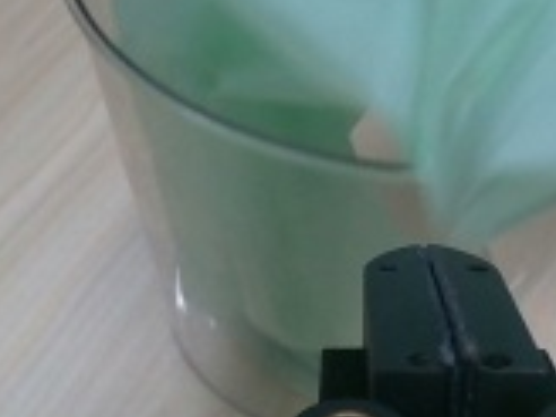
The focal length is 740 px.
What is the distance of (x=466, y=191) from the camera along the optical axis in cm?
13.1

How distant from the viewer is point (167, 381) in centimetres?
28.5

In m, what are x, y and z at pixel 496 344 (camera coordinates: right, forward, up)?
(0.026, 0.084, -0.016)

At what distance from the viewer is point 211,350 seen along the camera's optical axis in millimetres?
281

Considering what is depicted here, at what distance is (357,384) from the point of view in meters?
0.091

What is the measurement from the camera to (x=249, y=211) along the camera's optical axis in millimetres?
169

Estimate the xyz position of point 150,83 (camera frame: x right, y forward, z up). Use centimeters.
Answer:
(-2.5, 15.6, 2.5)

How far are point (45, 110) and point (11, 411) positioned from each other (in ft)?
0.525

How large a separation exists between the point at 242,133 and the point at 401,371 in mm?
70

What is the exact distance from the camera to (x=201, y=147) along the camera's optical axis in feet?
0.523

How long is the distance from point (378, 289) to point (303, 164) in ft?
0.126

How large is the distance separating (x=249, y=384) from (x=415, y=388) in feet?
0.640

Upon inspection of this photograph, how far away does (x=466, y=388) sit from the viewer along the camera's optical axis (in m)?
0.080

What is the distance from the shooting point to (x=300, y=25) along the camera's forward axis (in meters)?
0.145

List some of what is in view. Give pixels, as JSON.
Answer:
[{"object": "thin pale green plastic bag", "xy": [523, 25]}, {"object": "clear glass bowl", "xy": [154, 174]}]

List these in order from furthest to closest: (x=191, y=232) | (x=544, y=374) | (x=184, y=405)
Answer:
1. (x=184, y=405)
2. (x=191, y=232)
3. (x=544, y=374)

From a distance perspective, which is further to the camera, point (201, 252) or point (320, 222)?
point (201, 252)

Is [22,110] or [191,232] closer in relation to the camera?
[191,232]
